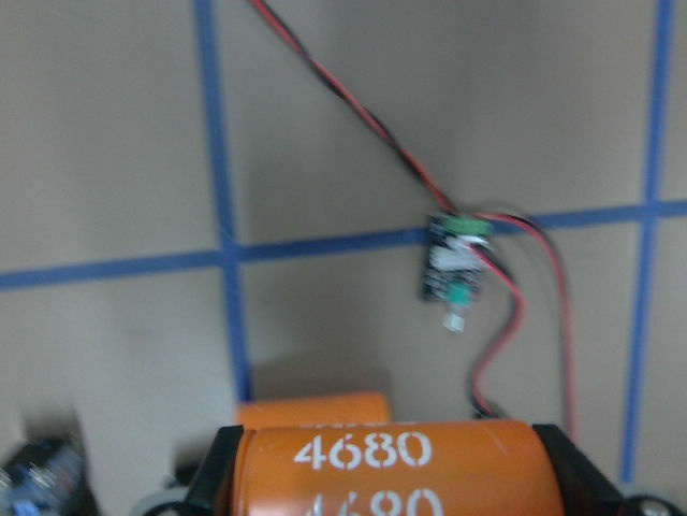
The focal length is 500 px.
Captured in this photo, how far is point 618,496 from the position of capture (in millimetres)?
108

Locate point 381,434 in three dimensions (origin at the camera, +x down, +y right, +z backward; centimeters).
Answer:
(4.5, 0.9, -12.8)

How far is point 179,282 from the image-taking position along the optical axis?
282 mm

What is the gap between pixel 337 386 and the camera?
31.0 cm

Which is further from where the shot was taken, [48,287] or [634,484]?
[634,484]

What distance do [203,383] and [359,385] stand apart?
0.095 meters

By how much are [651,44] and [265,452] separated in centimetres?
30.1

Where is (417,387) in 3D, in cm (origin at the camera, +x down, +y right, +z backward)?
(8.1, 4.5, -31.7)

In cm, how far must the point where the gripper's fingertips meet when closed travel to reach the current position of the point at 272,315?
14.7

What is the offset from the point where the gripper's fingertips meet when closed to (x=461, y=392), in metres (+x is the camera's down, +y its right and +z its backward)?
(0.028, 0.062, -0.162)

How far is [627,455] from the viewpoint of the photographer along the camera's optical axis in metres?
0.352

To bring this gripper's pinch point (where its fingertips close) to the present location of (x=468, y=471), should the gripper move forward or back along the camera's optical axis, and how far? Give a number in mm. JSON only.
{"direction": "back", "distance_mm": 41}

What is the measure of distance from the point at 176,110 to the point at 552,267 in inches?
9.28

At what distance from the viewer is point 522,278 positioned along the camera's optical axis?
12.08 inches

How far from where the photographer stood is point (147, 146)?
0.262 meters

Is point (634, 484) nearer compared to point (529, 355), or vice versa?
point (529, 355)

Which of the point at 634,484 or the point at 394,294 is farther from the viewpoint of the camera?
the point at 634,484

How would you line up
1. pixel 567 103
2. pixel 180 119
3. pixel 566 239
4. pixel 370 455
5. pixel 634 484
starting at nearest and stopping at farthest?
1. pixel 370 455
2. pixel 180 119
3. pixel 567 103
4. pixel 566 239
5. pixel 634 484

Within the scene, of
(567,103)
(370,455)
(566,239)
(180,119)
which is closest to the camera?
(370,455)

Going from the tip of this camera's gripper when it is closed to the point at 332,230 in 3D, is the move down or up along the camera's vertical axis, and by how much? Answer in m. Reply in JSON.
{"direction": "up", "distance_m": 0.074}

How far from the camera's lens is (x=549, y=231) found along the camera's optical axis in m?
0.301

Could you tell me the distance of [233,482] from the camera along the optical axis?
12.8cm

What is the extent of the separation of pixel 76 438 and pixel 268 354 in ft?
0.414

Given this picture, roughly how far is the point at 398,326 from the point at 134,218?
16.4 centimetres

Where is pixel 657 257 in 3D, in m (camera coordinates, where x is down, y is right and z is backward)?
(-0.002, 0.197, -0.315)

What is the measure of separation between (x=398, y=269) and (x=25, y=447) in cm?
24.4

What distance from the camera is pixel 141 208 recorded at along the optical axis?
27.0cm
